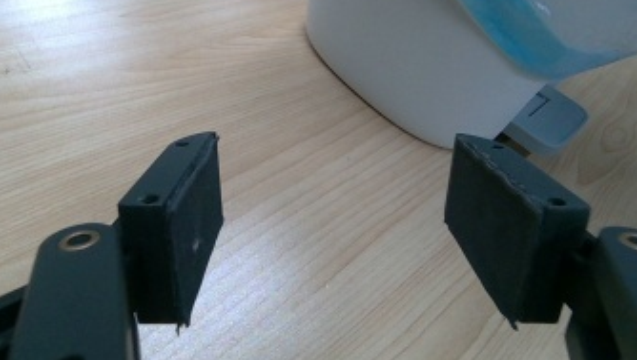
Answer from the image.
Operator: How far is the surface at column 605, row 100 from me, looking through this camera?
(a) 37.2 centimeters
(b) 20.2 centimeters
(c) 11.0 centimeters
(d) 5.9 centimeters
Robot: (a) 37.2 centimeters
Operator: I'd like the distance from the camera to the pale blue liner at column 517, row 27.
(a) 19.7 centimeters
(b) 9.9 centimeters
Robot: (a) 19.7 centimeters
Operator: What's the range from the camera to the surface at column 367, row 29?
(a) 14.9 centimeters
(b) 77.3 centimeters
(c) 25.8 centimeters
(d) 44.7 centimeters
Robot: (c) 25.8 centimeters
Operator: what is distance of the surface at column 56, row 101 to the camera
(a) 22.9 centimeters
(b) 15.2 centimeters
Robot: (a) 22.9 centimeters
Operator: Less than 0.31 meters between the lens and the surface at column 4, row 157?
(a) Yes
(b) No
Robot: (a) Yes
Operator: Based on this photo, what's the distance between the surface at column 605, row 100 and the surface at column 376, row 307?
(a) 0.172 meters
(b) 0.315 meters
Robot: (b) 0.315 meters
